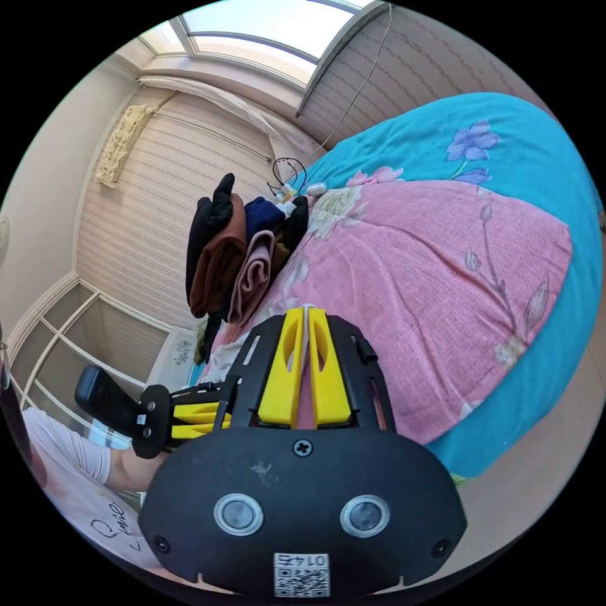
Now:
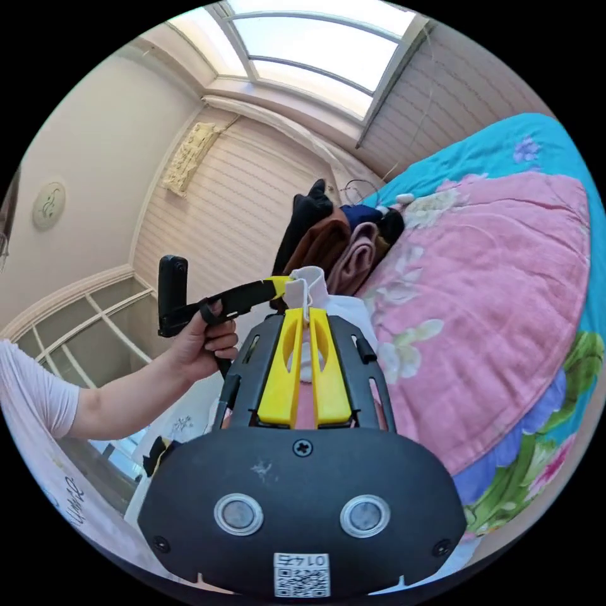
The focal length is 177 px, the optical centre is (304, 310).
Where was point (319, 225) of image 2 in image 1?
[212, 243]
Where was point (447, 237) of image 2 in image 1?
[328, 262]
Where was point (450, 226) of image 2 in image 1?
[334, 247]
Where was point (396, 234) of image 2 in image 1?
[296, 239]
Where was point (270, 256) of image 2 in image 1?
hidden
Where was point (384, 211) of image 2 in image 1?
[289, 210]
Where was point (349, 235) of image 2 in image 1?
[245, 247]
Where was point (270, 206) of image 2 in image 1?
[205, 184]
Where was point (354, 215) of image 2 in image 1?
[254, 221]
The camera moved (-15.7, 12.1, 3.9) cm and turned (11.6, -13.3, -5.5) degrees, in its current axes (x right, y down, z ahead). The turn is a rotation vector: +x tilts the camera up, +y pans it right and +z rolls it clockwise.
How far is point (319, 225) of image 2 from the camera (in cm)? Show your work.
Match in image 1: (212, 243)
Lens distortion: too large to triangulate
Depth ≈ 42.1 cm
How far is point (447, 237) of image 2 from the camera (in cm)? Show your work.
Match in image 1: (328, 262)
Lens distortion: too large to triangulate
Depth ≈ 25.0 cm
